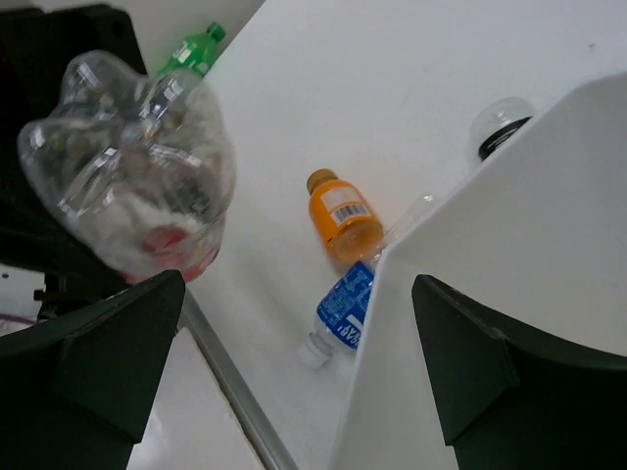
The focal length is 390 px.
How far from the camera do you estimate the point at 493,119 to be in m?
0.364

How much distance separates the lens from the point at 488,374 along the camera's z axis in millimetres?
88

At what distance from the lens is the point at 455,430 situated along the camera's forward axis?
0.108 metres

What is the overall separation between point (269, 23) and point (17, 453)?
0.730m

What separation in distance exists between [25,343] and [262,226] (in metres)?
0.456

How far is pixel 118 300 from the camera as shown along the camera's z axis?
109 mm

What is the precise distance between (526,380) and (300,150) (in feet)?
1.629

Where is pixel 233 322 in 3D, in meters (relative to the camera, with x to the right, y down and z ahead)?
(-0.105, 0.107, 0.503)

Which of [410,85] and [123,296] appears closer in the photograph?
[123,296]

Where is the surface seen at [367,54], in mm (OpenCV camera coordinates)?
(76, -262, 536)

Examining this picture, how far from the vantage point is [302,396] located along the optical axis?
0.428 metres

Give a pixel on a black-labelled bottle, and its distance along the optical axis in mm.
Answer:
[500, 121], 357 mm

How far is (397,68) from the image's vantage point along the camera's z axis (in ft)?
1.657

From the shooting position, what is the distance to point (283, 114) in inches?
22.82

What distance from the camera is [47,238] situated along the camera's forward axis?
0.187 meters

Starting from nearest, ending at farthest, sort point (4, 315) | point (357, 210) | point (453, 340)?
point (453, 340)
point (357, 210)
point (4, 315)

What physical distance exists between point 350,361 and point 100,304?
0.343m

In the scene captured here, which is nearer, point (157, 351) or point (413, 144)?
point (157, 351)
